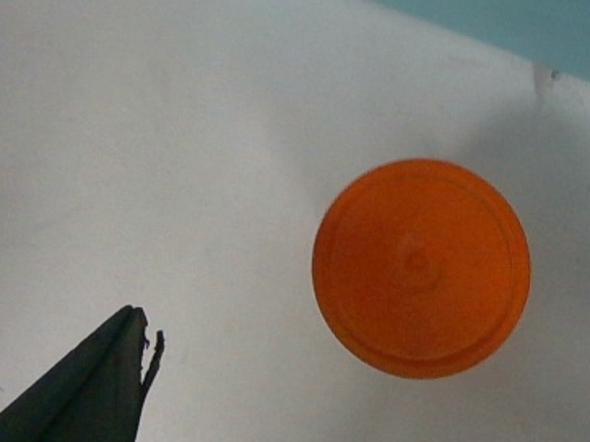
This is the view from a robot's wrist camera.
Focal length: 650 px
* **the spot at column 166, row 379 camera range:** 23.1 centimeters
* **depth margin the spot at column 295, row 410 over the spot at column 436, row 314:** 8.4 centimeters
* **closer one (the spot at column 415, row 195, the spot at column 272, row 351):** the spot at column 415, row 195
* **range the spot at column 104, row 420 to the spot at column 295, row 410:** 13.8 centimeters
